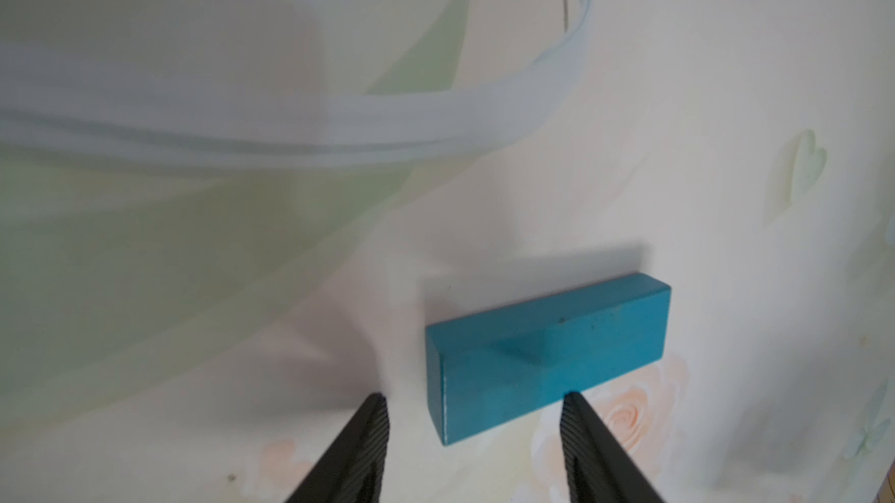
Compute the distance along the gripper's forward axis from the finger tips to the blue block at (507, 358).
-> 0.011 meters
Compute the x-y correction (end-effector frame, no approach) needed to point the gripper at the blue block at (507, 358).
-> right 0.008 meters, up 0.008 meters
